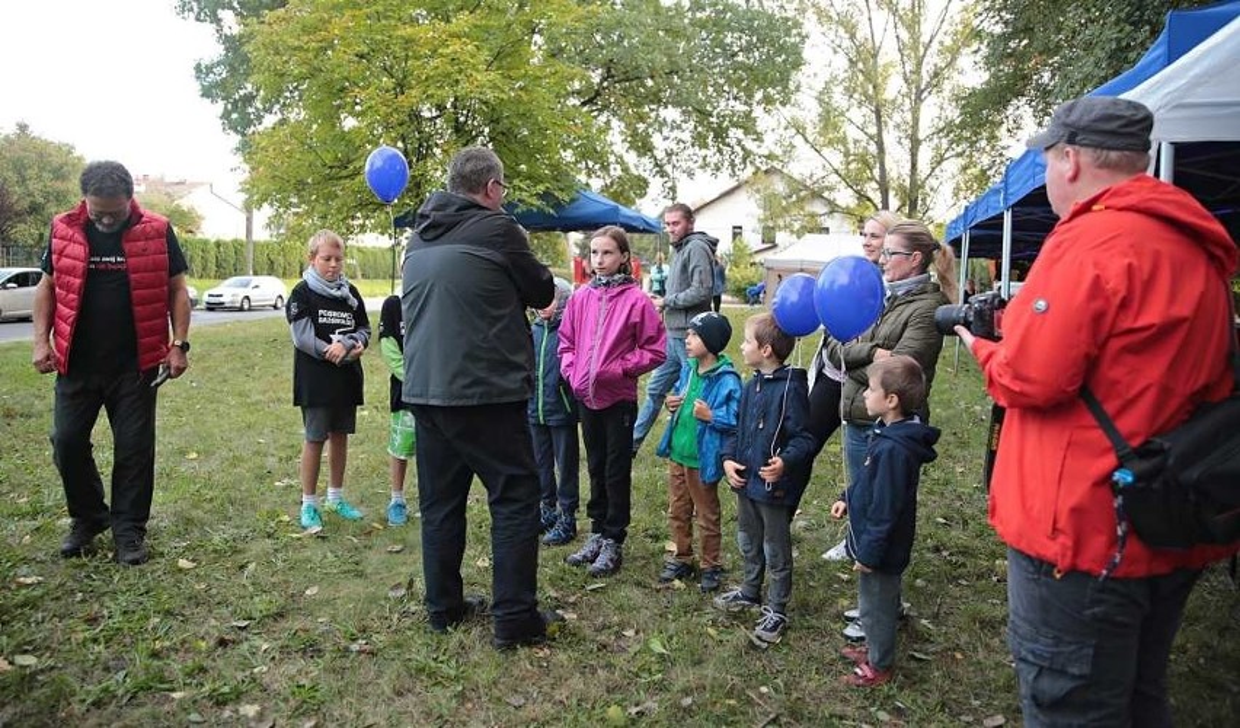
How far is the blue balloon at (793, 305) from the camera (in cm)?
371.9
